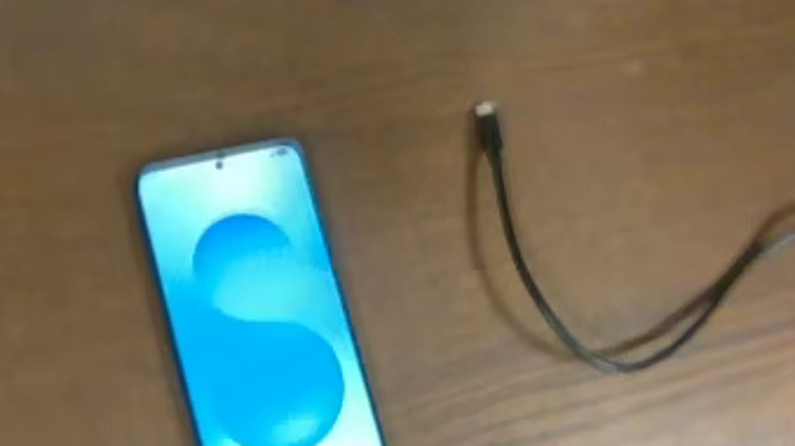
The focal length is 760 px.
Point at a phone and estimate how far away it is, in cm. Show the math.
Pixel: (252, 296)
Edges: (175, 358), (345, 313)
Size in the image = sqrt((345 - 175)**2 + (358 - 313)**2) = 176 px
Real size ~ 7.5 cm
Distance from the camera = focal length * real size / size in the image = 760 * 7.5 / 176 = 32.4 cm
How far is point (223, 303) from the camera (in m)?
0.320
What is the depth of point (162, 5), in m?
0.348
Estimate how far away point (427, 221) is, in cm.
36.1
